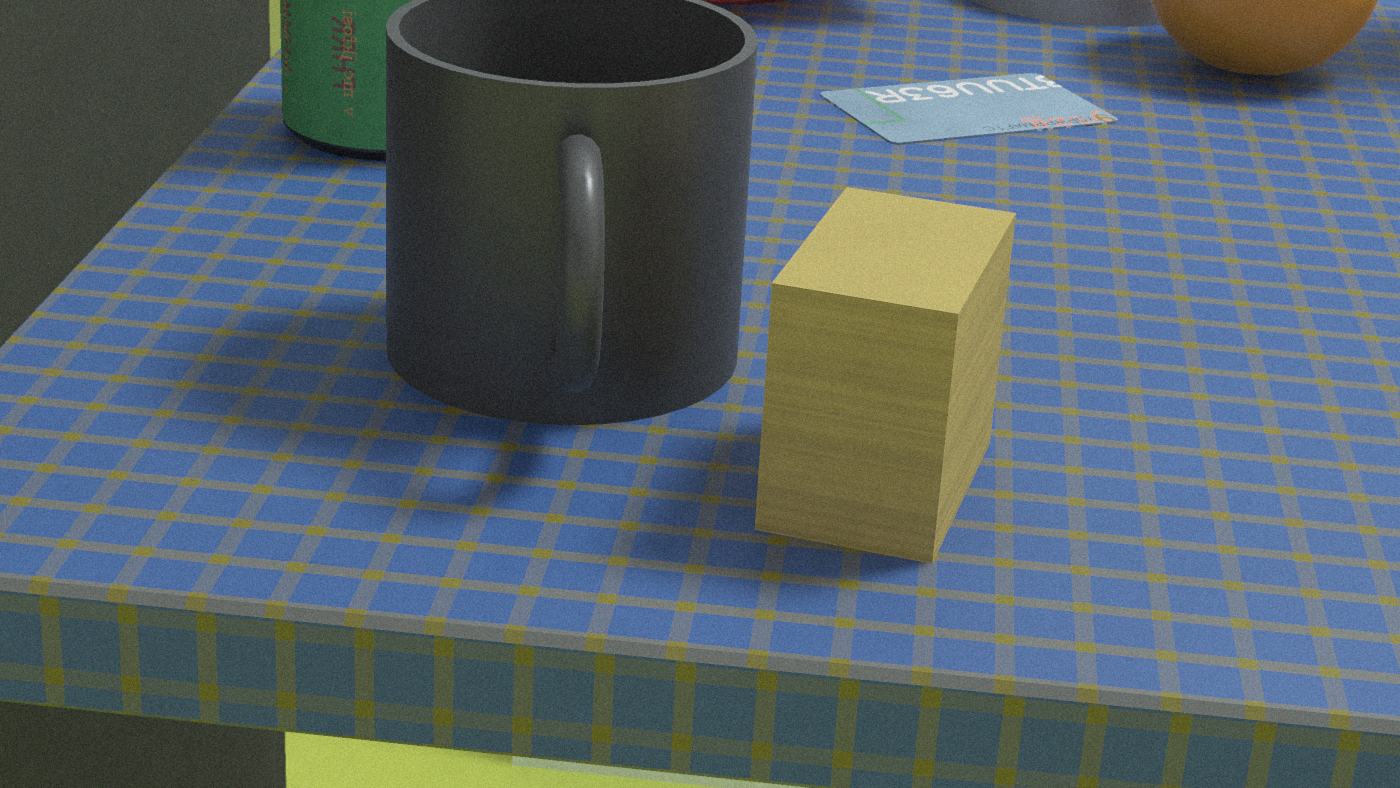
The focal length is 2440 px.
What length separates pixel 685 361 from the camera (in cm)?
58.5

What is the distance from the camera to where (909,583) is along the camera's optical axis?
1.696 feet

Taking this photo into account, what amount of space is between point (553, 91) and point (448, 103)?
0.026 m

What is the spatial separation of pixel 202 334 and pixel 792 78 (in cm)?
28.6

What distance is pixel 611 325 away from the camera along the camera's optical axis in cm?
56.9

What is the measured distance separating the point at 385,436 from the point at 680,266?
3.12 inches

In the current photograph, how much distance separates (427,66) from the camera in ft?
1.820

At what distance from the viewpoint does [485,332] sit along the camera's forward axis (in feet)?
1.875

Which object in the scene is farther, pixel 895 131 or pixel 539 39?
pixel 895 131

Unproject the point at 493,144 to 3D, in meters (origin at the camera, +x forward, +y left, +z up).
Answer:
(0.552, 0.047, 0.056)

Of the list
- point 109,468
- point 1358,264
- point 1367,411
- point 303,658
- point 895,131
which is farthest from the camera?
point 895,131

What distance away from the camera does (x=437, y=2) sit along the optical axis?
603 mm

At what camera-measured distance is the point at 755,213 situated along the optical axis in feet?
2.344

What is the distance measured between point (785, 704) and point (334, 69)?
31.1 centimetres

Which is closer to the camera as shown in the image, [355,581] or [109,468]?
[355,581]

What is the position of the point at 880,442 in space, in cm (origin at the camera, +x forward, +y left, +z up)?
(51.8, -3.8, -1.0)

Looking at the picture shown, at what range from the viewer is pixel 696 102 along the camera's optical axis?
1.827 feet

